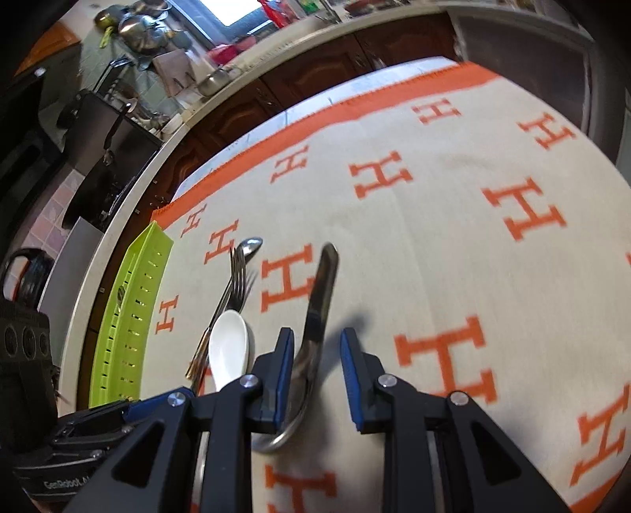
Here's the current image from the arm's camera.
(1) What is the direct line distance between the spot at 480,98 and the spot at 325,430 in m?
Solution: about 0.329 m
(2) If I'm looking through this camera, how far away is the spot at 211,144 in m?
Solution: about 0.829 m
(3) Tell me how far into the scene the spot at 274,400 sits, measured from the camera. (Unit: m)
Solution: about 0.075 m
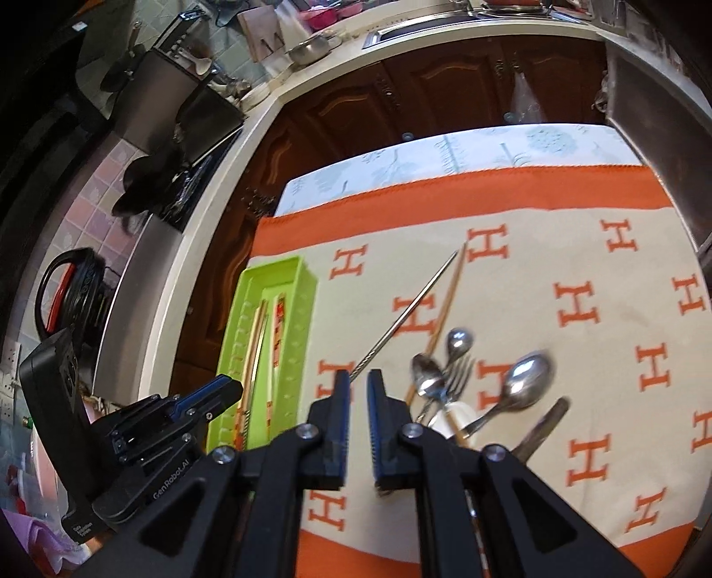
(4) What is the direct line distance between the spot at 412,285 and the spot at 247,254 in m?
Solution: about 0.432 m
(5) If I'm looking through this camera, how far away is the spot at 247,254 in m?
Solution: about 0.578 m
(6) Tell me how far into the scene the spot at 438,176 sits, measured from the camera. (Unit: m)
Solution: about 0.345 m
